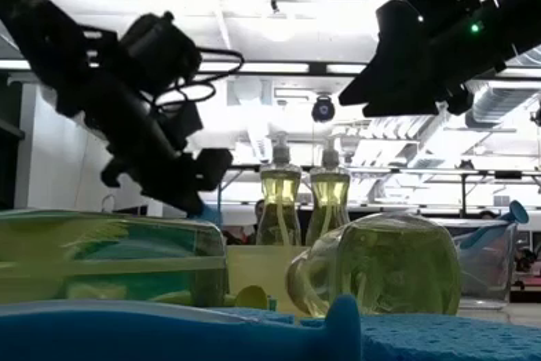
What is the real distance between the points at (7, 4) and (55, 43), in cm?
6.6
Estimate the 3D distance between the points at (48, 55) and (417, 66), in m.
0.35
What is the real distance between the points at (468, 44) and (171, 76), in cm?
30.1
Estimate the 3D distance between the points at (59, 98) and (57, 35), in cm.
5.8
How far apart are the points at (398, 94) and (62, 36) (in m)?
0.32
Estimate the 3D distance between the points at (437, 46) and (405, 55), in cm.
7.0
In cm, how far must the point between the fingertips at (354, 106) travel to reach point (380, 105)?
3.4
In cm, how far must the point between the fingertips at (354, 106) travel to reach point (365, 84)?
5.2
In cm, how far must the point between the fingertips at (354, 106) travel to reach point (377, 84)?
6.1
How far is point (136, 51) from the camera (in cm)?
46.4
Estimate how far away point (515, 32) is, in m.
0.37
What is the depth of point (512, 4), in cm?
36.7
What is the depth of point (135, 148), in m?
0.48
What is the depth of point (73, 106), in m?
0.43
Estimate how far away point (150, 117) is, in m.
0.49
